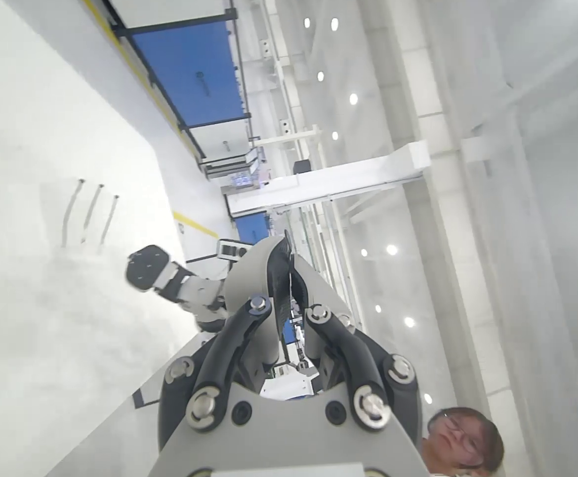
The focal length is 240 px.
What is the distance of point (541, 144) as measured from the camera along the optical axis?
2.012 m

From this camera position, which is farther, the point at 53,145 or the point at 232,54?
the point at 232,54

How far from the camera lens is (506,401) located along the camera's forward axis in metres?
2.491

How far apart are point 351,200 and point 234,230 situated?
2.764m

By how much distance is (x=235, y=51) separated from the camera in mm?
2175

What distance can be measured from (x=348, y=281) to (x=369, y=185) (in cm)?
266.9

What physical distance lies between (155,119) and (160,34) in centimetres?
64.3

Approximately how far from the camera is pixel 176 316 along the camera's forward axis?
535 mm

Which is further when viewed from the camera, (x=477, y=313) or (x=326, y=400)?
(x=477, y=313)

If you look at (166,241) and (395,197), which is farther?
(395,197)

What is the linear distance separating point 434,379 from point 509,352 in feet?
5.284

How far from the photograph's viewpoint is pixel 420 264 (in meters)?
3.577

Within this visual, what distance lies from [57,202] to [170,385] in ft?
1.254

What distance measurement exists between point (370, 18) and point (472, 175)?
2919 mm

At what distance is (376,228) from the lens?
4563 mm

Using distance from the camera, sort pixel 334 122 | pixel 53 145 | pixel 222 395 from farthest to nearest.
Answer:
pixel 334 122 > pixel 53 145 > pixel 222 395

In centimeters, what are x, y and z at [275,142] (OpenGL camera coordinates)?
(-29.8, 212.0, -508.1)

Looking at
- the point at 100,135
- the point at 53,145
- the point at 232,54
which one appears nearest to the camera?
the point at 53,145

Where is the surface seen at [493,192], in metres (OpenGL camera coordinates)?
(2.308, 0.524, -2.512)

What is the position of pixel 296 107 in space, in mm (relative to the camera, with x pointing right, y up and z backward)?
(170, 3050, -5405)

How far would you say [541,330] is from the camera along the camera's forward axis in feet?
7.036

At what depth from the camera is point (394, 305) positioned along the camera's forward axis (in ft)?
14.340

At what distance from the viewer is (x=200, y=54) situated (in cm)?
212.1
